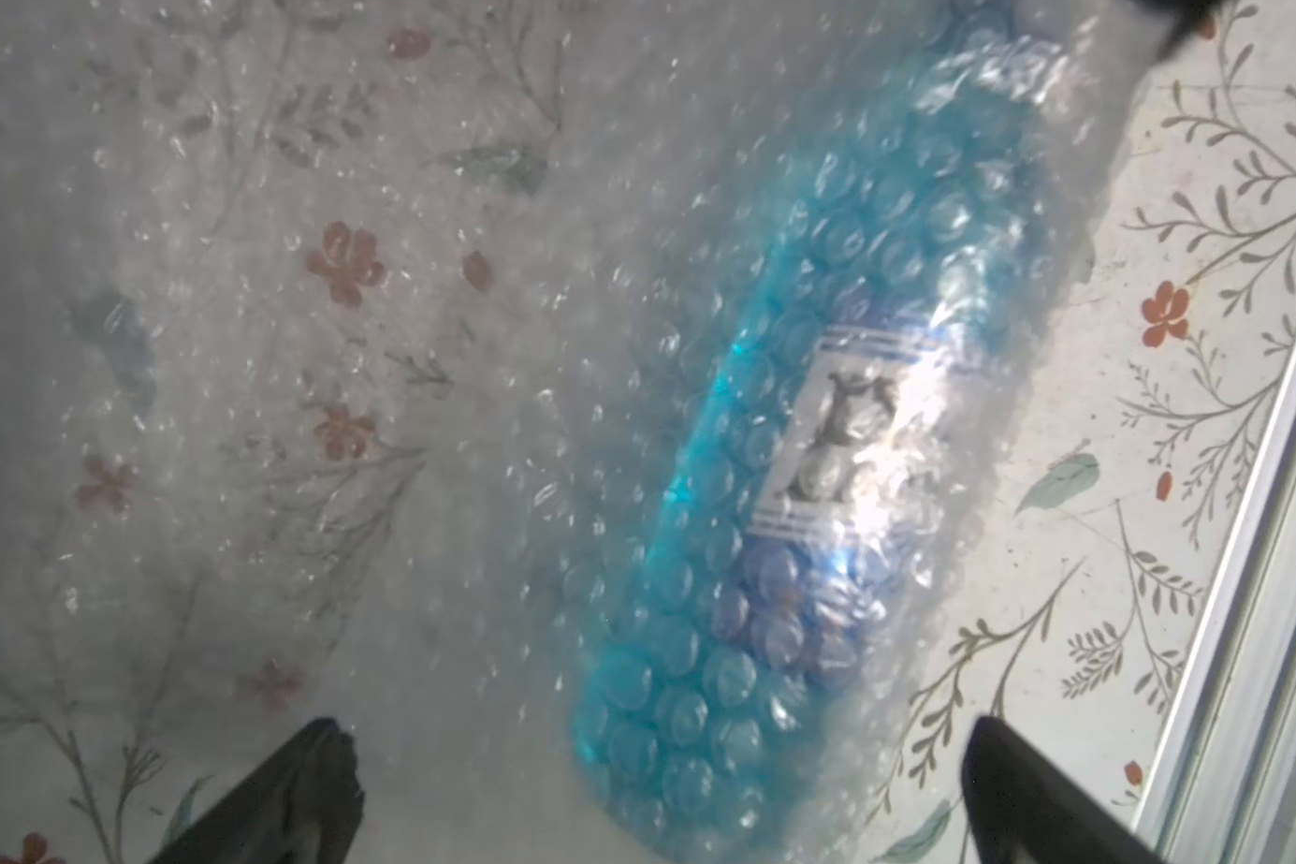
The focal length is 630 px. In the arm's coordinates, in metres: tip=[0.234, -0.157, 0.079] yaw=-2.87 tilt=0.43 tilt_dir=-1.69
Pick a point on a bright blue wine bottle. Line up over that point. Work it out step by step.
Bright blue wine bottle: pixel (804, 453)
Where the gripper would land: (604, 584)
Error right in the picture ≈ 0.032 m
Error up in the picture ≈ 0.038 m
Picture right, in the arm's axes = (cos(yaw), sin(yaw)) = (cos(-2.87), sin(-2.87)) = (-0.963, -0.268)
Picture up, in the arm's axes = (-sin(yaw), cos(yaw)) = (0.268, -0.963)
Move = error right × picture right + error up × picture up = 0.032 × (-0.963, -0.268) + 0.038 × (0.268, -0.963) = (-0.021, -0.045) m
Goal = tip + move = (0.234, -0.157) + (-0.021, -0.045) = (0.213, -0.202) m
Length of the move = √((-0.021)² + (-0.045)²) = 0.050 m
Already lined up (within 0.02 m)? 0.050 ≥ 0.02, so no
